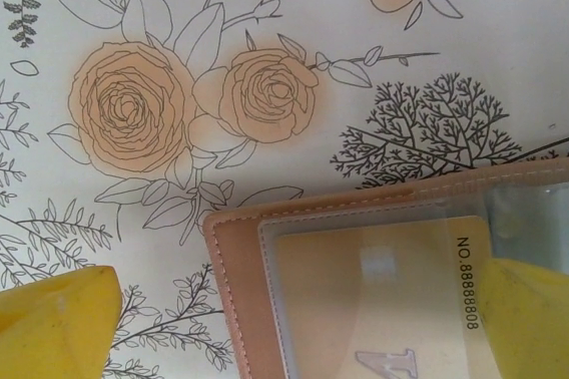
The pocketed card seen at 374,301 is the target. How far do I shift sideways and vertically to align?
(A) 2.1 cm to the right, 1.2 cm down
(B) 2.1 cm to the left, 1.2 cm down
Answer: A
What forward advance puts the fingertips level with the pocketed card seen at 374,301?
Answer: 0.5 cm
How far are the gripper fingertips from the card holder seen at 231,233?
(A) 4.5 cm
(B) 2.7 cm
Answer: B
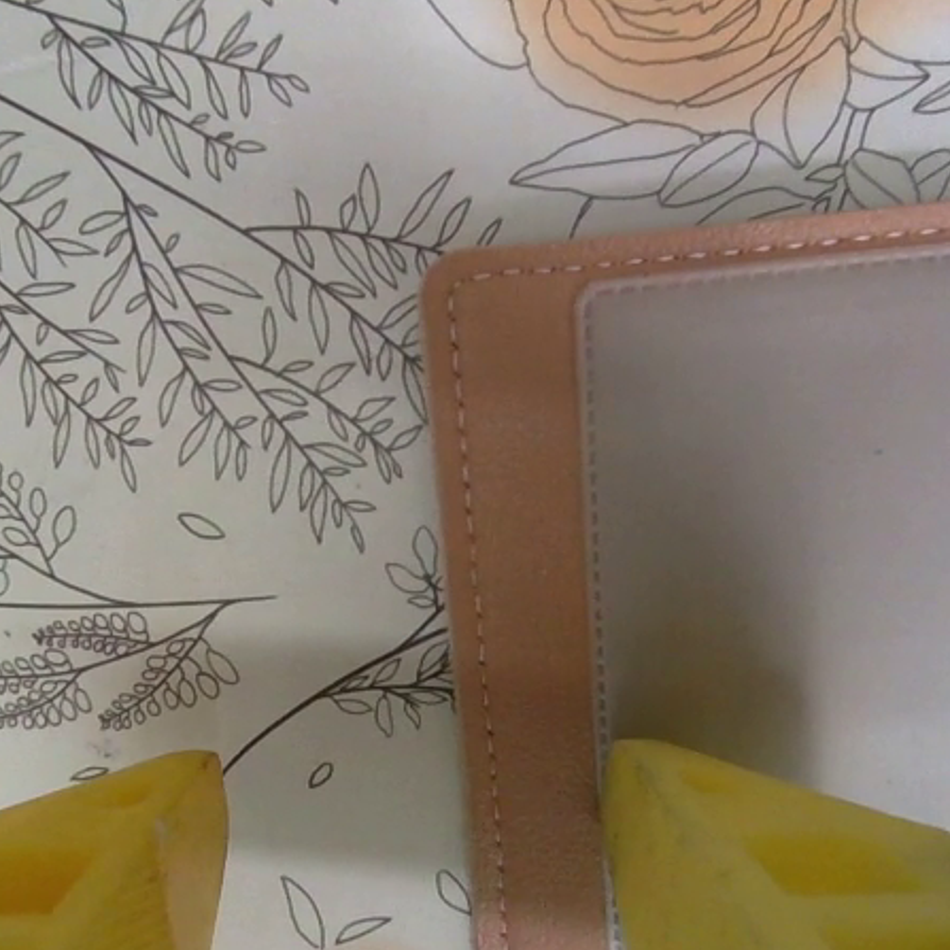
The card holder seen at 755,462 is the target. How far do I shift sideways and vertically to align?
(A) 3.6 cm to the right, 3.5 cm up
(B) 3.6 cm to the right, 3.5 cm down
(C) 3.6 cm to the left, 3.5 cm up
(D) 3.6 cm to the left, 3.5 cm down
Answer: A
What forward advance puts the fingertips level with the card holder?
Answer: 1.1 cm
